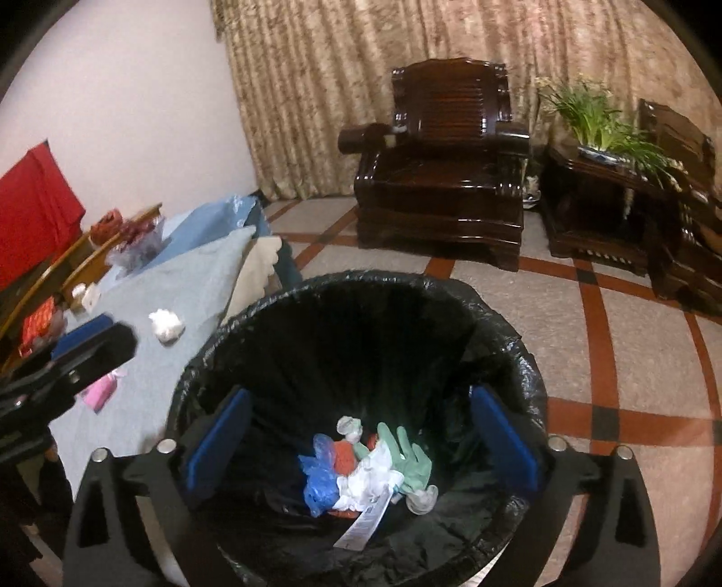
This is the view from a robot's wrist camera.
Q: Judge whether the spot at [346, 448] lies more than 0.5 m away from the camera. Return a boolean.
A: False
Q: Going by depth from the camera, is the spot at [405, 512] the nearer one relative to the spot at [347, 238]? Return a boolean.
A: True
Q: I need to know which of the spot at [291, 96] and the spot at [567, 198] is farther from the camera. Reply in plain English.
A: Between the spot at [291, 96] and the spot at [567, 198], the one lying at greater depth is the spot at [291, 96].
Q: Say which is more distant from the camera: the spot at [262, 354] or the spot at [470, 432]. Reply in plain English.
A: When the spot at [262, 354] and the spot at [470, 432] are compared by camera distance, the farther is the spot at [262, 354].
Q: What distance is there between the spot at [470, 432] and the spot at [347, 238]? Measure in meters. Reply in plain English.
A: The straight-line distance between the spot at [470, 432] and the spot at [347, 238] is 1.432 m.
